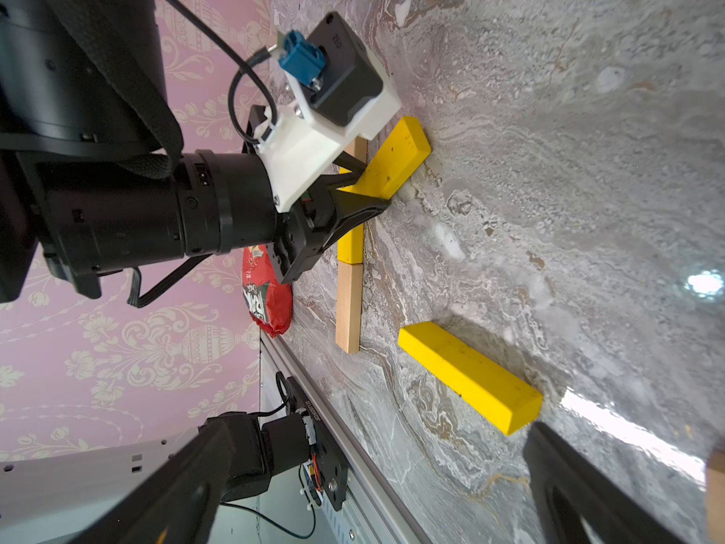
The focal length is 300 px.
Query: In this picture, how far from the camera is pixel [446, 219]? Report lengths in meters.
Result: Looks like 0.215 meters.
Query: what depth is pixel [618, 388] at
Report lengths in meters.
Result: I'd estimate 0.135 meters.
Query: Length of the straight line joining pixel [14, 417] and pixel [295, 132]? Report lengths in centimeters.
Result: About 72.5 centimeters.
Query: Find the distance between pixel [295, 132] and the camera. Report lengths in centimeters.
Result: I'd say 16.2 centimeters.
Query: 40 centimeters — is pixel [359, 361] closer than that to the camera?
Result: Yes
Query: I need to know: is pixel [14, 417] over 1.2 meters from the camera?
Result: No
